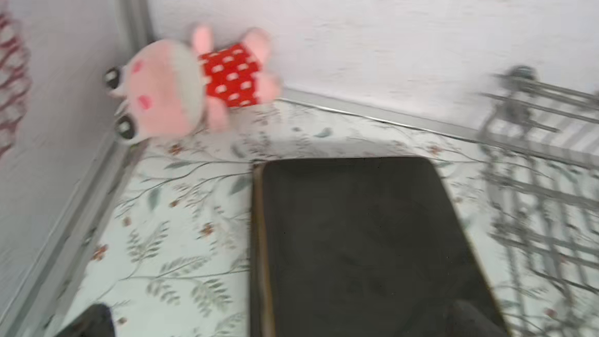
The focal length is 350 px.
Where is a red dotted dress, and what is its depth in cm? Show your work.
Location: (231, 66)
Endpoints: (227, 48), (238, 106)
Size in the image = √((238 - 227)² + (106 - 48)²) = 59 px
Actual size ≈ 7.1 cm
Distance = focal length × actual size / size in the image = 350 × 7.1 / 59 = 42.1 cm
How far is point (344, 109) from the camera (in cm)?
51.1
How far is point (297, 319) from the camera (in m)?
0.280
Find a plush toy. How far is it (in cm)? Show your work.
Location: (176, 83)
Endpoints: (119, 97), (262, 66)
Size in the image = √((262 - 119)² + (97 - 66)²) = 146 px
Actual size ≈ 17.3 cm
Distance = focal length × actual size / size in the image = 350 × 17.3 / 146 = 41.5 cm
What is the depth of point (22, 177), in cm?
34.1
